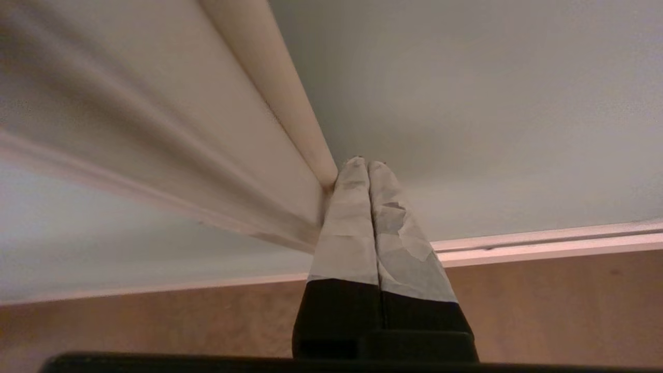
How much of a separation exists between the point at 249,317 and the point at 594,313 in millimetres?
788

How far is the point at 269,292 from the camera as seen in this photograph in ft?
2.64

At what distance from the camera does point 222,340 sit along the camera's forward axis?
78.5 centimetres

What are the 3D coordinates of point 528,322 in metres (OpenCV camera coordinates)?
(0.439, 0.307, 0.750)

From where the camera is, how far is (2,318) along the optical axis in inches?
33.58

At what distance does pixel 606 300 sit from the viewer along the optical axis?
0.75 m

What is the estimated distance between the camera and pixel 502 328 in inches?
29.53

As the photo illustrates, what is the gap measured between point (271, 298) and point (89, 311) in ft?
1.55

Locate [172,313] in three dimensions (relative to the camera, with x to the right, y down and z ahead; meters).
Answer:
(-0.399, 0.310, 0.814)

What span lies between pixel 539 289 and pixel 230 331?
732 millimetres

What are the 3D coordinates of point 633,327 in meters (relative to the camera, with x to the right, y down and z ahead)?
(0.655, 0.308, 0.727)

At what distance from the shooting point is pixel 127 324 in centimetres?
81.8

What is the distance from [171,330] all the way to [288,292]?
0.30 meters

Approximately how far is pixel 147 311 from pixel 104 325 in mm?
115

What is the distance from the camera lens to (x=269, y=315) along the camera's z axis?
790mm

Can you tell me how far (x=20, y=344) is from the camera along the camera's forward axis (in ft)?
2.72

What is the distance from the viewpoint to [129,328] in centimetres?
81.4

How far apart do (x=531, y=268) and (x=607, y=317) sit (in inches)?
7.11
